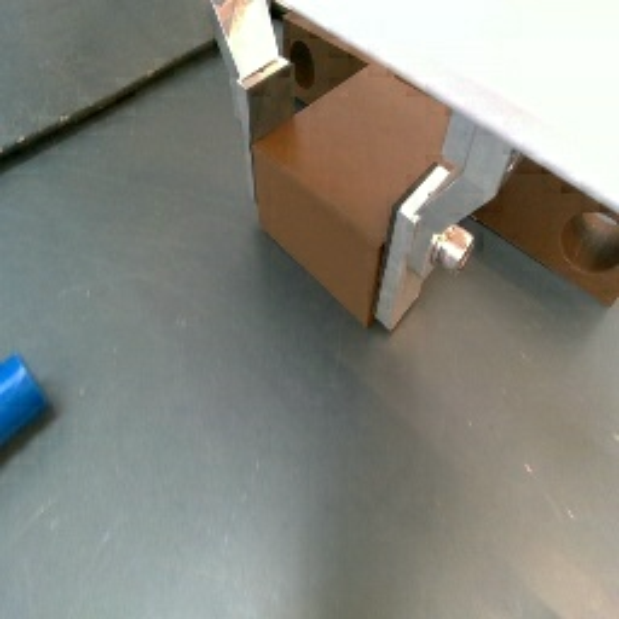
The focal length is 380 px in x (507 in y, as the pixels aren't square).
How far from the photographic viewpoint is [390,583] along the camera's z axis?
3.77 inches

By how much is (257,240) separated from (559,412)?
0.390 feet

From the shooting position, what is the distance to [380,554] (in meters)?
0.099

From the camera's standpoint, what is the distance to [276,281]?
14.9 cm

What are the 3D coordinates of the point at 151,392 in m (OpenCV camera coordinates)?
(-0.050, 0.020, 0.124)

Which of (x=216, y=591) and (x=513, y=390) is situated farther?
(x=513, y=390)

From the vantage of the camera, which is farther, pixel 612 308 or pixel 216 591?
pixel 612 308

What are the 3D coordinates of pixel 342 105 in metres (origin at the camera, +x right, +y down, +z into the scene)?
(0.018, -0.070, 0.169)

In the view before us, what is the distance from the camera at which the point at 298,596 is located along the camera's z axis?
0.095 m

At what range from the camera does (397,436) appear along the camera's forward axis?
116 mm

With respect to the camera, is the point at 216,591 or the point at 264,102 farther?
the point at 264,102

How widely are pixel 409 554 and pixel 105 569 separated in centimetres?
8.0

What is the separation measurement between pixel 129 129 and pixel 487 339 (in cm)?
19.6

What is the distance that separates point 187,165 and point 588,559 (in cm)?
19.1

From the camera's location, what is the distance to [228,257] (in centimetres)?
15.6

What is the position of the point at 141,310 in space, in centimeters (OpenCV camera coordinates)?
(-6.0, 0.0, 14.2)

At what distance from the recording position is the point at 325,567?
9.8 centimetres

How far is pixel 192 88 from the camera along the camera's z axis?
0.232 meters

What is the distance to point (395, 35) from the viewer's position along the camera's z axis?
0.235 feet

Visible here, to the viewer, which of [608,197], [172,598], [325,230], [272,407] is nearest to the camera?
[608,197]

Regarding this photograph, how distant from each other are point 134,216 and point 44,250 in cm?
3.8

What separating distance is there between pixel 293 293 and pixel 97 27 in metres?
0.172

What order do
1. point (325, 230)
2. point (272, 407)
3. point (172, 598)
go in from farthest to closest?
point (325, 230), point (272, 407), point (172, 598)
